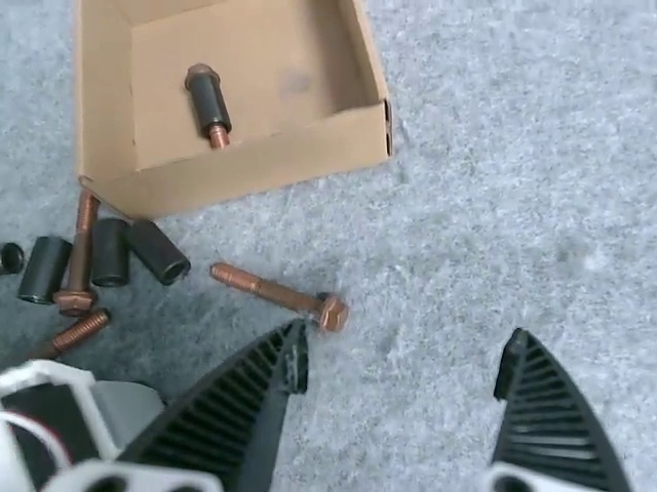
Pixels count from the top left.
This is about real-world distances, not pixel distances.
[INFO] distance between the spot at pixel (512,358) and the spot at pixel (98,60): 264mm
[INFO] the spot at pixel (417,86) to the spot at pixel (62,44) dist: 245mm
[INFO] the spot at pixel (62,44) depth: 319mm
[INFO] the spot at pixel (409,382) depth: 215mm
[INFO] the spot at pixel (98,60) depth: 258mm
